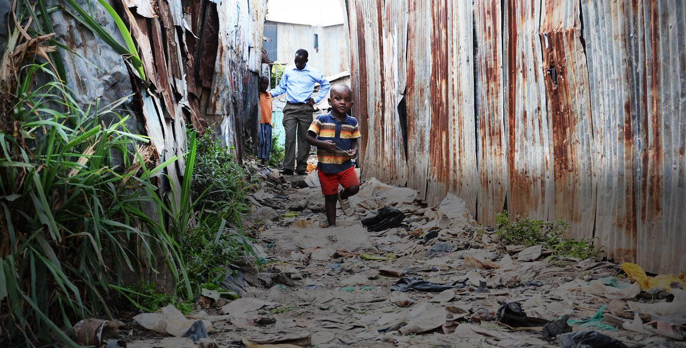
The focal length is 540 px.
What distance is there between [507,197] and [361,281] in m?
1.63

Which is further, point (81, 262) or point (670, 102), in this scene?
point (670, 102)

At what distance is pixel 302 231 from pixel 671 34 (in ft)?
10.8

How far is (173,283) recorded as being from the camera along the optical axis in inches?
105

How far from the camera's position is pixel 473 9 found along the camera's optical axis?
4766 mm

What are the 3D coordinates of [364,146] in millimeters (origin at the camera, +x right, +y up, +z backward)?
(360, 456, -8961)

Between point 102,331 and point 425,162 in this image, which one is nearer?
point 102,331

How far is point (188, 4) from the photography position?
5.87m

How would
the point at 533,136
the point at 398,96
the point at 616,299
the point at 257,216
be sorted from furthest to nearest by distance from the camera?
the point at 398,96 > the point at 257,216 > the point at 533,136 > the point at 616,299

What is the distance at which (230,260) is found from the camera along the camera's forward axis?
10.4 feet

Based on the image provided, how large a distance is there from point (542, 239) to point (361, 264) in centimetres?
126

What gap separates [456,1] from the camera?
16.6 ft

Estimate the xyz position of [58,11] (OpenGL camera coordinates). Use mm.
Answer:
(-1261, 721, -2412)

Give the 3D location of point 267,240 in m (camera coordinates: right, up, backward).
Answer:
(-0.63, -0.56, -4.56)

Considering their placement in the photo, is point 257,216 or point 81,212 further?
point 257,216

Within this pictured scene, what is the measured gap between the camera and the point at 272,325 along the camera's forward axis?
2492 mm

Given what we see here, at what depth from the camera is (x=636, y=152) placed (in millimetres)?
2951

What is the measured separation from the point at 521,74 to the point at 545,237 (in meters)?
1.23

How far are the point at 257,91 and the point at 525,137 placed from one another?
316 inches

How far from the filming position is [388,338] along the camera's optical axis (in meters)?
2.22

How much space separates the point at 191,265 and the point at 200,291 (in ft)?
0.62

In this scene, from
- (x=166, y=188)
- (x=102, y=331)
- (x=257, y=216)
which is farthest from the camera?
(x=257, y=216)

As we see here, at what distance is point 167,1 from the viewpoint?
392 centimetres
